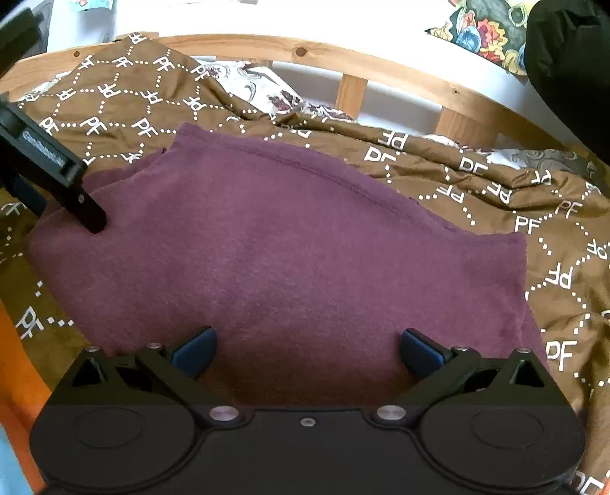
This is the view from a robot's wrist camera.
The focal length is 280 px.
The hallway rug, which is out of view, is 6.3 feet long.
How far into the scene is the spot located at (263, 89), counting from the camera in cm? Digits only.
44.0
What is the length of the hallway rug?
The hallway rug is 6.3 feet long.
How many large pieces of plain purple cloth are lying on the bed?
just one
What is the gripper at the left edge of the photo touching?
a purple cloth
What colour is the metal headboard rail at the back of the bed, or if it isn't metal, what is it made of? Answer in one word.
Wood
In this picture, how far from the camera is the bedspread located at (552, 266) in cm? Digits only.
21.7
